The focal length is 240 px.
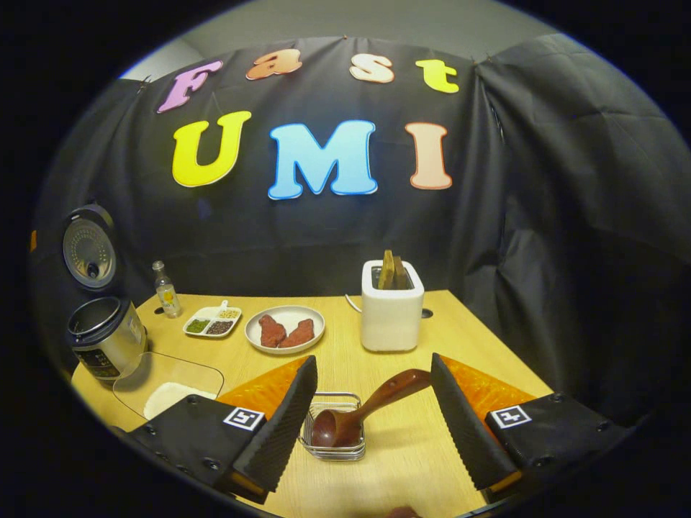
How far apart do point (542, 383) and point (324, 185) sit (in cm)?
82.9

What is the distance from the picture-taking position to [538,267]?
586 millimetres

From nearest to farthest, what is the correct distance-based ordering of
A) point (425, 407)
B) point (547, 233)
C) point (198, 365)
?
1. point (425, 407)
2. point (198, 365)
3. point (547, 233)

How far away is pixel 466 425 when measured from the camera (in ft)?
0.19

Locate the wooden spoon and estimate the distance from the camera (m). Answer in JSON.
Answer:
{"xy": [366, 412], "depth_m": 0.163}

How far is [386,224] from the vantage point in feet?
2.47

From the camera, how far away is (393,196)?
73.2 cm

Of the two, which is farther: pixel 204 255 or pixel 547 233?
pixel 204 255

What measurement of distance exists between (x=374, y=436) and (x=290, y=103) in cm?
102.7

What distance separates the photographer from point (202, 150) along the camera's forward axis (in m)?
0.62

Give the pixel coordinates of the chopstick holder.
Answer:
(340, 456)

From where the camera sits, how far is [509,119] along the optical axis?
0.58 meters

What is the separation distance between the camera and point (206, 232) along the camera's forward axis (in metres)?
0.71

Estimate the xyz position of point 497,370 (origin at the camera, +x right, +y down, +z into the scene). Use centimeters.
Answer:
(28.1, 24.1, 31.6)

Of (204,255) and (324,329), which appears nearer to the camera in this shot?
(324,329)

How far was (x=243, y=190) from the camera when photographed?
69.7 cm

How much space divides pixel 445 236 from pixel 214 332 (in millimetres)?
810

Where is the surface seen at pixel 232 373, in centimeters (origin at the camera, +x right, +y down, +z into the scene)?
(-23.7, 25.5, 36.8)

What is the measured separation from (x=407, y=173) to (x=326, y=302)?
1.816 ft
